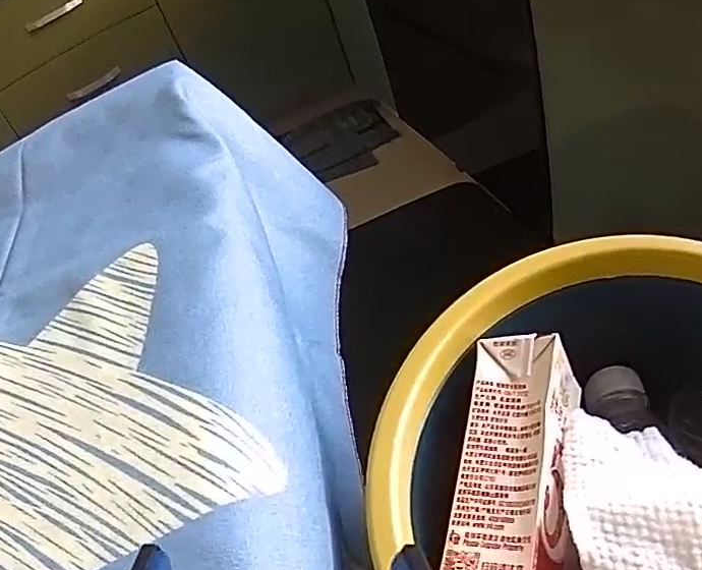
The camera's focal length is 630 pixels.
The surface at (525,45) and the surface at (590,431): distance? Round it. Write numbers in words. Seventy-five centimetres.
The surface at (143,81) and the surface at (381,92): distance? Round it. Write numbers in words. One hundred thirty-one centimetres.
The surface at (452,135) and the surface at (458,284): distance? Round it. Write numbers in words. Thirty-three centimetres.
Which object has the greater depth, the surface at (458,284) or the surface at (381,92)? The surface at (381,92).
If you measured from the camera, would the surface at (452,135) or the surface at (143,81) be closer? The surface at (143,81).
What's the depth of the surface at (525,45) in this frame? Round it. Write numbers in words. Eighty-four centimetres.
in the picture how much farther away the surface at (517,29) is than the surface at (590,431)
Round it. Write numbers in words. Sixty centimetres.
